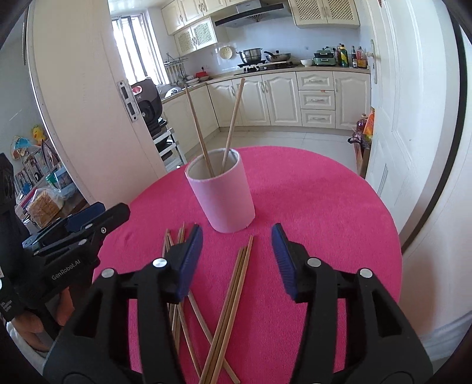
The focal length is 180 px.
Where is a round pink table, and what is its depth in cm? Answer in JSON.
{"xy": [324, 207], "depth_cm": 27.4}
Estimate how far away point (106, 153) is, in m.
0.419
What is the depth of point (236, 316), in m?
0.173
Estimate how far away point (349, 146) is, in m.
1.603
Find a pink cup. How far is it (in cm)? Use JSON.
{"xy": [221, 193], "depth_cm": 23.6}
